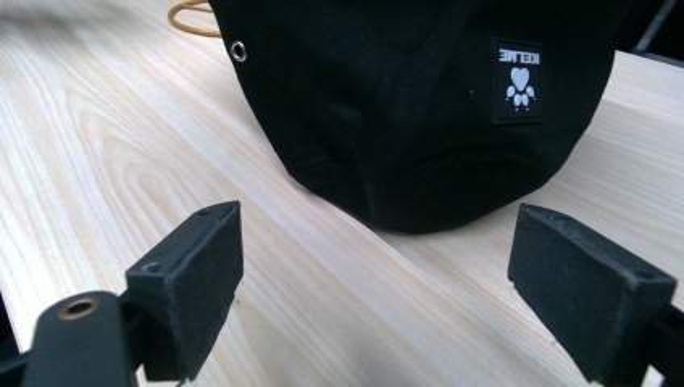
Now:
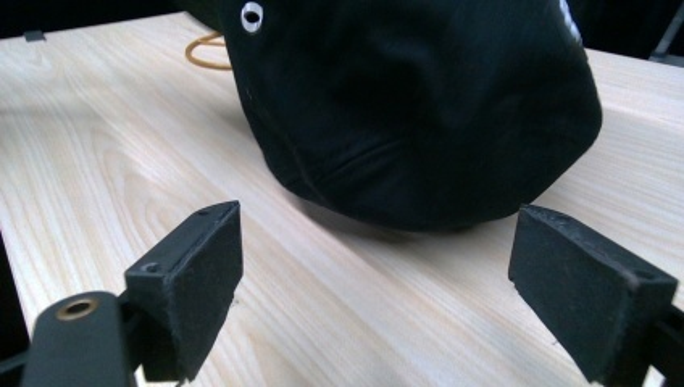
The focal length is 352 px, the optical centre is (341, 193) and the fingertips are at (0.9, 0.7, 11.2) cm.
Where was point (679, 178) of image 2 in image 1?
[672, 173]
